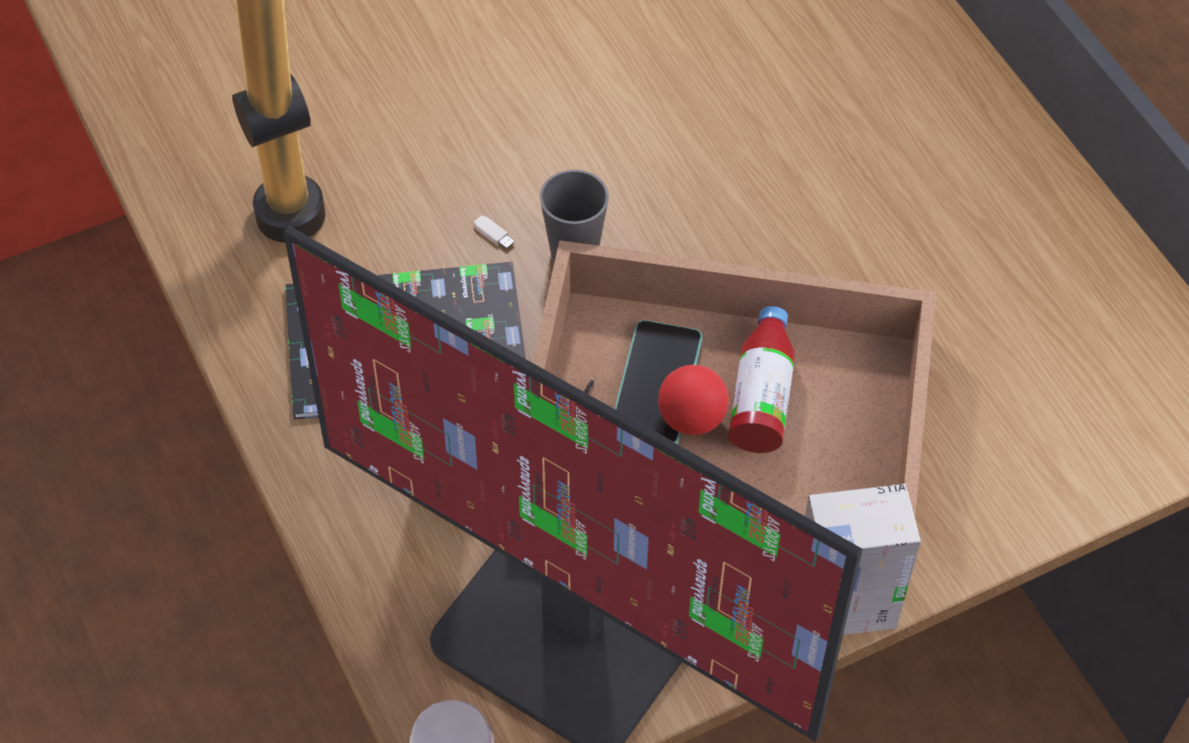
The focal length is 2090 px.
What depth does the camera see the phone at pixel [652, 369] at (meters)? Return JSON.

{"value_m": 2.21}

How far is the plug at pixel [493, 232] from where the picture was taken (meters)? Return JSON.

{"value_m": 2.31}

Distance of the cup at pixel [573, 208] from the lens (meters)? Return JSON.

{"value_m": 2.29}

